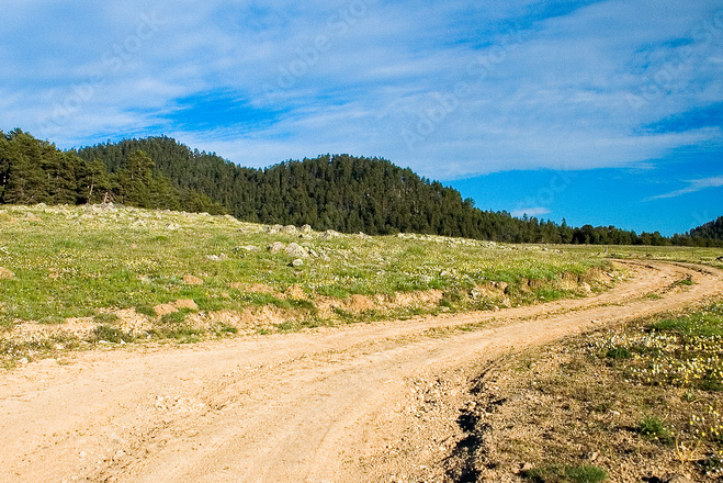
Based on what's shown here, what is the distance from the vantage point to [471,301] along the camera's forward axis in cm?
2788

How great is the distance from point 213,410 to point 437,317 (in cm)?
1391

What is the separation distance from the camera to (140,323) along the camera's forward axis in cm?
1913

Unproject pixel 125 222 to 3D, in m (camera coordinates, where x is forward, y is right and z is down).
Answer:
(53.61, -22.42, -1.71)

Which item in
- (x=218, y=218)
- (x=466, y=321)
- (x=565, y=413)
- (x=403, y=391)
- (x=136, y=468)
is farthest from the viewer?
(x=218, y=218)

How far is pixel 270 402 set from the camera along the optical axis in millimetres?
12615

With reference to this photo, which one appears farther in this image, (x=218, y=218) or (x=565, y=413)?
(x=218, y=218)

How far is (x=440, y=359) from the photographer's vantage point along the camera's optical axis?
17.0m

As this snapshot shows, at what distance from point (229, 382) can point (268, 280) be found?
12069 mm

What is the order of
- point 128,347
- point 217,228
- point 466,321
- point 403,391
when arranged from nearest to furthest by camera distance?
point 403,391, point 128,347, point 466,321, point 217,228

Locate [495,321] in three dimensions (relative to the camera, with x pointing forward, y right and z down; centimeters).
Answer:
(2368, 592, 354)

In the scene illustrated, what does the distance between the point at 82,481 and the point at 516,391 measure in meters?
9.36

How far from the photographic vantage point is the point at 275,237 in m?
43.6

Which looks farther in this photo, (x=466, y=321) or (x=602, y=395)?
(x=466, y=321)

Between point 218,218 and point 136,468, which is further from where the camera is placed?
point 218,218

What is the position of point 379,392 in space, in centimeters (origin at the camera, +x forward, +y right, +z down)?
(1361, 46, 382)

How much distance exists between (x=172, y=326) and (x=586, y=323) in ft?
54.8

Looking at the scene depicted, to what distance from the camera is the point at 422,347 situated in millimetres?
18556

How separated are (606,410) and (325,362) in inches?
319

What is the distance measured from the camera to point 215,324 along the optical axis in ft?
66.6

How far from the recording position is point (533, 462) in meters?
8.85

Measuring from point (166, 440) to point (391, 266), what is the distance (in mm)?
25090

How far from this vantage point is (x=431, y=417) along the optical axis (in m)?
12.0
